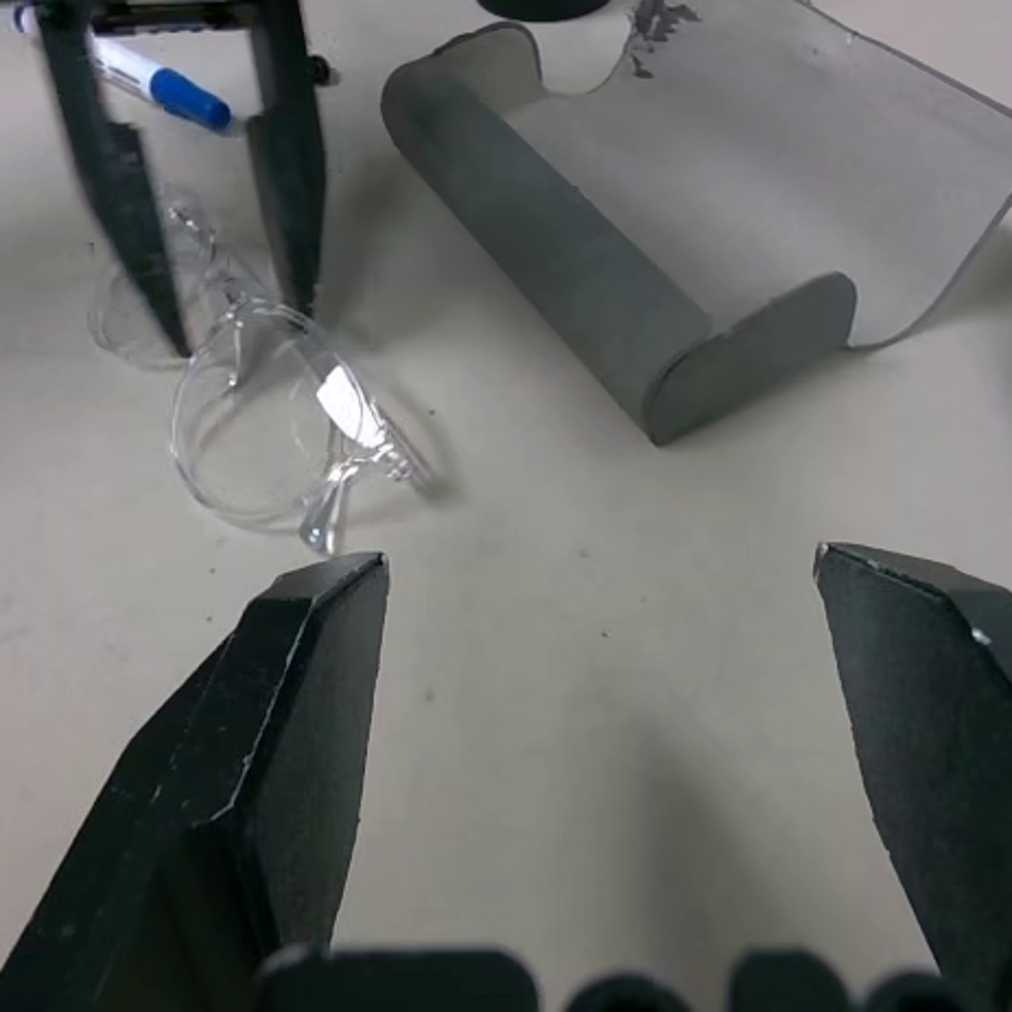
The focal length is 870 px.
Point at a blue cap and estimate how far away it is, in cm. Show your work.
Location: (175, 92)
Edge pixels: (152, 81), (230, 120)
Apparent size = √((230 - 152)² + (120 - 81)²) = 87 px
Real size ≈ 2.8 cm
Depth = focal length × real size / apparent size = 870 × 2.8 / 87 = 28.0 cm
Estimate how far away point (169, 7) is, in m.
0.200
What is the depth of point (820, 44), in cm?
22.8
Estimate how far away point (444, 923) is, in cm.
14.0
